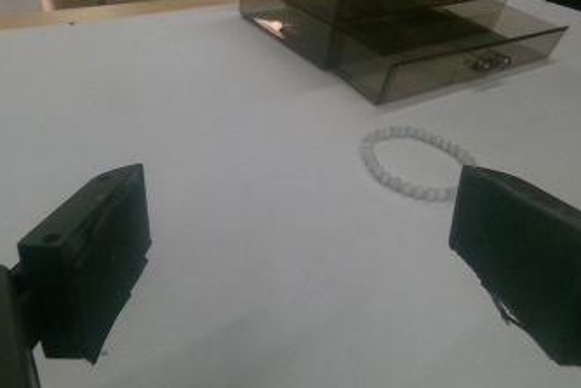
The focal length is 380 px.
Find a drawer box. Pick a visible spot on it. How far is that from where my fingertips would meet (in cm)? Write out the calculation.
Where the fingertips would meet: at (294, 186), depth: about 11.2 cm
Drawer box: at (380, 4), depth: about 28.5 cm
Forward = object depth - fingertip depth = 28.5 - 11.2 = 17.3 cm
Right of the fingertips: about 8.0 cm
Down from the fingertips: about -13.5 cm
Distance = sqrt(forward^2 + right^2 + down^2) = sqrt(17.3^2 + 8.0^2 + (-13.5)^2) = 23.4 cm
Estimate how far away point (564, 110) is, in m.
0.282
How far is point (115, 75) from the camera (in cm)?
26.6
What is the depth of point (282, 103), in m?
0.255
